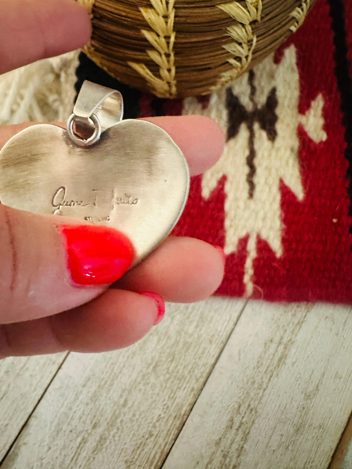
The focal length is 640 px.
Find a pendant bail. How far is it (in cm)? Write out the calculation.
Position in the image: (95, 111)
Opposite edges: (73, 142), (110, 88)
Size in pixels = √((110 - 73)² + (142 - 88)²) = 65 px
True size ≈ 1.4 cm
Depth = focal length · true size / size in pixels = 640 · 1.4 / 65 = 13.8 cm
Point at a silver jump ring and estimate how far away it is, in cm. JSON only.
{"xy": [82, 140], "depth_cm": 13.7}
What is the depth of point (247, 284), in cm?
17.0
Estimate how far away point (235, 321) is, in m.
0.170
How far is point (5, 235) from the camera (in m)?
0.110
